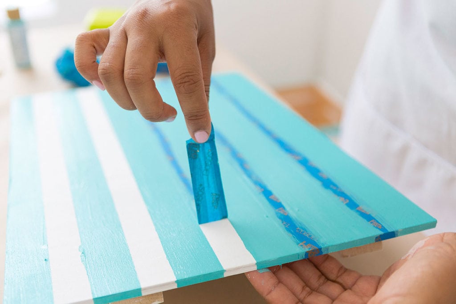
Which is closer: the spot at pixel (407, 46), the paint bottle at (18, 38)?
The spot at pixel (407, 46).
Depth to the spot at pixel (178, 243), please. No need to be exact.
About 77 cm.
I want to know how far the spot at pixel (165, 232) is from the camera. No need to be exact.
About 79 cm.
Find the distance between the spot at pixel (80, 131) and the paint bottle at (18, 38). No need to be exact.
About 35 cm.
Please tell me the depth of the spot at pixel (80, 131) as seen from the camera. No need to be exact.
About 101 cm.
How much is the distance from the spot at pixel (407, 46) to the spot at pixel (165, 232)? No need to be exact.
About 47 cm.
